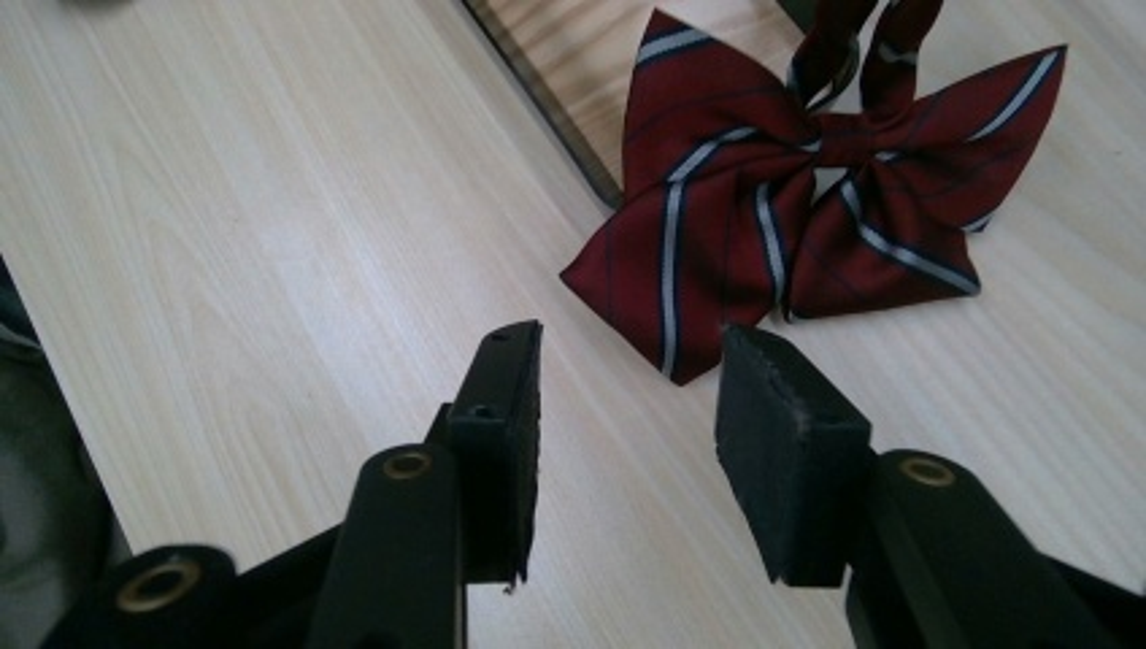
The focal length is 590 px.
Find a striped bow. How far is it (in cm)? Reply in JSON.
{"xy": [812, 214], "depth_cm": 19.0}
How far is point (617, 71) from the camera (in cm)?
22.0
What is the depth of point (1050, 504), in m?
0.193
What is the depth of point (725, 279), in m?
0.191
